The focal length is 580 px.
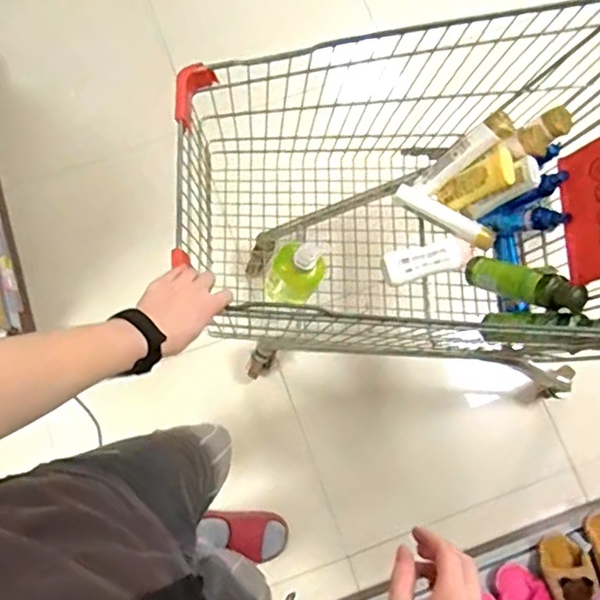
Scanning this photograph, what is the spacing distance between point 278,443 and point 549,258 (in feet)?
2.531

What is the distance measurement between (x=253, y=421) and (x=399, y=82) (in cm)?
87.3

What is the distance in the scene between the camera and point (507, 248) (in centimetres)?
105.5

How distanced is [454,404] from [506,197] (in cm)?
61.0

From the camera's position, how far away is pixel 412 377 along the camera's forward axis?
1.441 metres

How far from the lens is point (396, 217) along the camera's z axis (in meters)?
1.090

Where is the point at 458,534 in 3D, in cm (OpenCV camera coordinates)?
(37.6, 55.6, 138.3)

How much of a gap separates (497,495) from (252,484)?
1.927 ft

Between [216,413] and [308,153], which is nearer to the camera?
[308,153]

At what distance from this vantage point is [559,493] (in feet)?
4.482

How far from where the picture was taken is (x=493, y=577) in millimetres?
1174

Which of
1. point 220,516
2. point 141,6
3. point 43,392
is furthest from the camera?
point 141,6

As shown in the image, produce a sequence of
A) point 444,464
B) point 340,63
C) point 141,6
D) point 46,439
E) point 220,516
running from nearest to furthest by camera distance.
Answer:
point 340,63
point 46,439
point 220,516
point 444,464
point 141,6

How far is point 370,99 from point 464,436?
87.3 cm

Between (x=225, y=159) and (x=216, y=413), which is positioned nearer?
(x=225, y=159)

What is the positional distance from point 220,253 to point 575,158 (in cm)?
59.8

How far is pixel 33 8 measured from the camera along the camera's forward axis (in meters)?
1.578

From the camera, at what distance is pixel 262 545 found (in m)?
1.295

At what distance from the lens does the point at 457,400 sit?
143.8 cm

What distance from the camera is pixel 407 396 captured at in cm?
144.4

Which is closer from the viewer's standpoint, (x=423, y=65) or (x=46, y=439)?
(x=423, y=65)

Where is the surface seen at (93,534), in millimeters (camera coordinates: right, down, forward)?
(-180, 204, 500)

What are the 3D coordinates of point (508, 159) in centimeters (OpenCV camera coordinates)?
(34.1, -23.0, 95.9)
